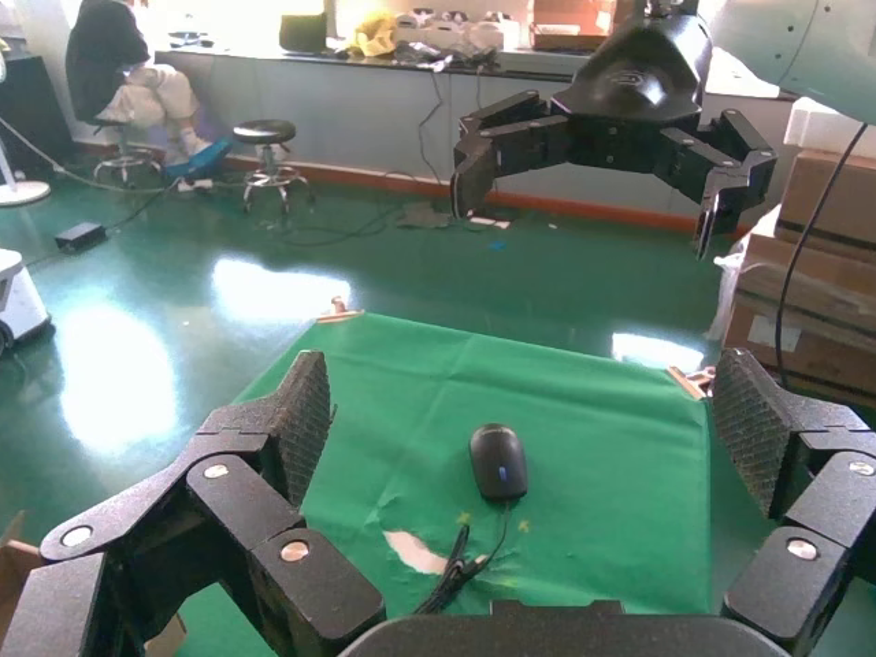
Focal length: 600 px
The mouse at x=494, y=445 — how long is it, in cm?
close to 9.5 centimetres

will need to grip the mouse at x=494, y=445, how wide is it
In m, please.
About 0.061 metres.

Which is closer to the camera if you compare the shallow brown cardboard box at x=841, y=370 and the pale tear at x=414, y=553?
The pale tear is the nearer one.

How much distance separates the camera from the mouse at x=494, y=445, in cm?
It's about 68.8 centimetres away.

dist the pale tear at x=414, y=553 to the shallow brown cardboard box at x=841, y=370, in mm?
It's about 2249 millimetres.

